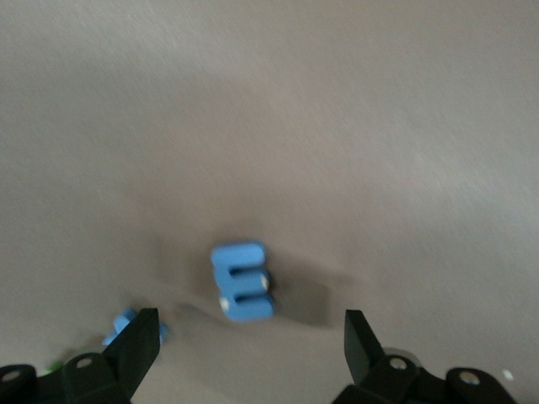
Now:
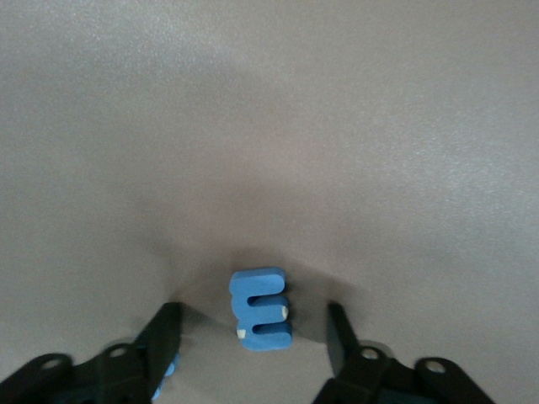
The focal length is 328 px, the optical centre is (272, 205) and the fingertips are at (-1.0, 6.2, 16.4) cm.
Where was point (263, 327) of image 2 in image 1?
[245, 298]
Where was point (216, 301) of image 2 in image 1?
[200, 274]
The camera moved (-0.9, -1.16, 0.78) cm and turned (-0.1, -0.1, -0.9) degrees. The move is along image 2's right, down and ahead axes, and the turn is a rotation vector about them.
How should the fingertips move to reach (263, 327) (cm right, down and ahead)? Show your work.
Match in image 1: (245, 298)
Lens distortion: small
Without the rotation = (245, 298) rotated by (0.1, 0.1, 0.9) degrees = (244, 297)
Disparity in y = 297 - 327 = -30 px
Pixels from centre = 297 - 205 = 92 px
Depth = (focal length * move down - pixels from centre * move ahead) / disparity = (328 * (-1.16) - 92 * 0.78) / (-30) = (-380.48 - 71.76) / (-30) = -452.24 / (-30) = 15.1 cm
Right of the camera = (x - centre x) * depth / focal length = (263 - 272) * 15.1 / 328 = -0.4 cm
Down from the camera = (y - centre y) * depth / focal length = (327 - 205) * 15.1 / 328 = 5.6 cm
Offset = (right, down, depth) - fingertips = (-0.4, 5.6, 15.1) - (-1.0, 6.2, 16.4) = (0.6, -0.6, -1.3) cm
Between the fingers? yes
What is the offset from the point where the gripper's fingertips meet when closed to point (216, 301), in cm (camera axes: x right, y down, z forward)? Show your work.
Match in image 1: (200, 274)
Lens distortion: small
Without the rotation = (200, 274) rotated by (0.1, 0.1, 0.9) degrees = (200, 272)
Disparity in y = 272 - 301 = -29 px
Pixels from centre = 272 - 205 = 67 px
Depth = (focal length * move down - pixels from centre * move ahead) / disparity = (328 * (-1.16) - 67 * 0.78) / (-29) = (-380.48 - 52.26) / (-29) = -432.74 / (-29) = 14.9 cm
Right of the camera = (x - centre x) * depth / focal length = (216 - 272) * 14.9 / 328 = -2.5 cm
Down from the camera = (y - centre y) * depth / focal length = (301 - 205) * 14.9 / 328 = 4.4 cm
Offset = (right, down, depth) - fingertips = (-2.5, 4.4, 14.9) - (-1.0, 6.2, 16.4) = (-1.5, -1.8, -1.5) cm
Between the fingers? no
